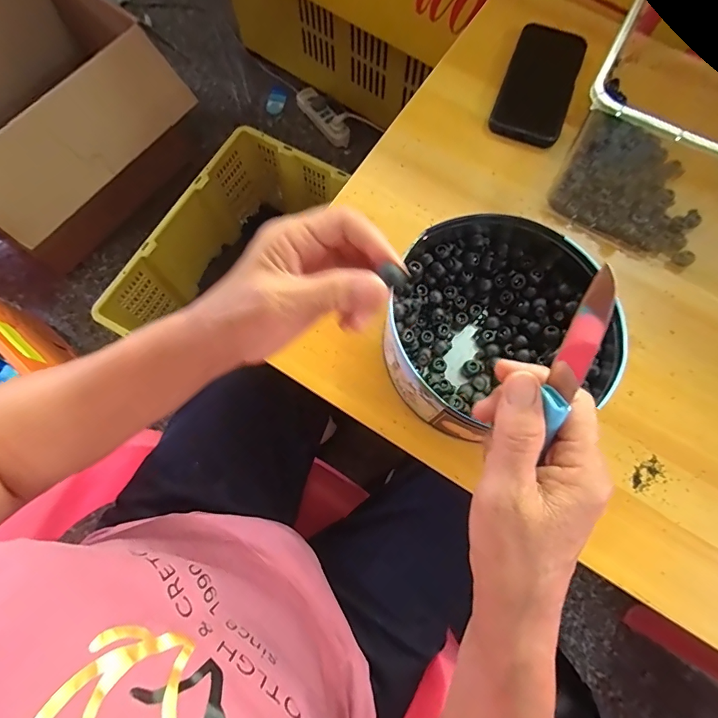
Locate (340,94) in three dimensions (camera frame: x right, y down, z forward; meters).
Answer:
(-0.047, -0.676, 1.066)

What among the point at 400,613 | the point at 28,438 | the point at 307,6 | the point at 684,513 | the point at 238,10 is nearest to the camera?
the point at 28,438

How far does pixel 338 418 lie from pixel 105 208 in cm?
75.5

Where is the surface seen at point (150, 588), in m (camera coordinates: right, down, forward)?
(-0.116, 0.128, 0.231)

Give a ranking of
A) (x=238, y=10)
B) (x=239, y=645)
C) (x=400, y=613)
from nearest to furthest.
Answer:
(x=239, y=645) → (x=400, y=613) → (x=238, y=10)

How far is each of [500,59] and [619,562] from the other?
1.800 ft

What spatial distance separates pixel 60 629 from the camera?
180 millimetres

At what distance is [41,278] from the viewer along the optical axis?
98.0 cm

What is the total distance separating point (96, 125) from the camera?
79.4 centimetres

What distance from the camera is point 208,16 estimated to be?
1170mm

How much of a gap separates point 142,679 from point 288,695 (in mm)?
88

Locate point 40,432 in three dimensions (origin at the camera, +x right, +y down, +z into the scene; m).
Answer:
(-0.229, 0.053, 0.299)

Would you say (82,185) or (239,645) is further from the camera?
(82,185)

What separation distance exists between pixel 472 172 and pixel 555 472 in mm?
362

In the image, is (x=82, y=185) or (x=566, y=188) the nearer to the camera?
(x=566, y=188)

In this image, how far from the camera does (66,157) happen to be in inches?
31.08

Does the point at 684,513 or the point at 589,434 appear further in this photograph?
the point at 684,513

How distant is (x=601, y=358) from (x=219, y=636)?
0.356 metres

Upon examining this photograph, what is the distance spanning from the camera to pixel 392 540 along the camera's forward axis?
46.7 cm

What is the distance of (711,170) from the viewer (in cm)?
46.4

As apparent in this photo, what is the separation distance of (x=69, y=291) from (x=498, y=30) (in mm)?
1026

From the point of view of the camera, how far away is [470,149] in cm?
46.5

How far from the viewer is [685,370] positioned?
40.3 cm
